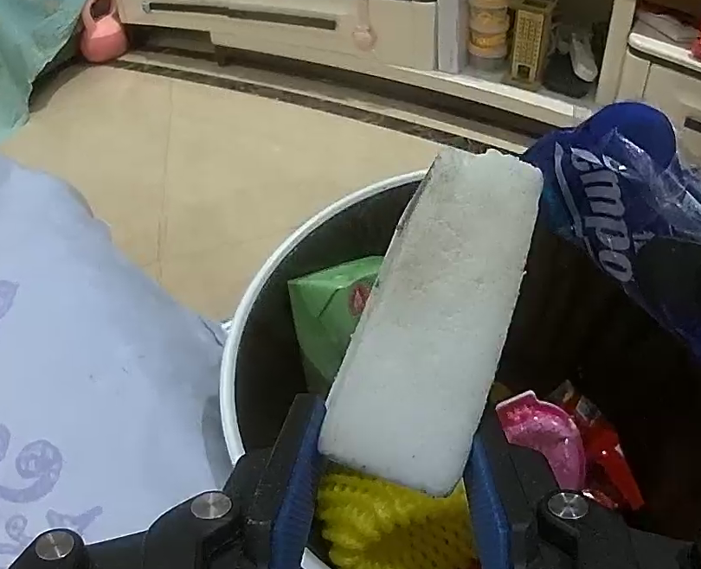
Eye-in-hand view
round trash bin position in the image - x=240, y=361
dist point x=627, y=174 to point x=577, y=406 - 17.1cm.
lens-to-TV cabinet @ x=378, y=7 distance - 108.3cm.
point x=377, y=545 distance to camera - 18.2cm.
pixel of the white foam block - x=439, y=327
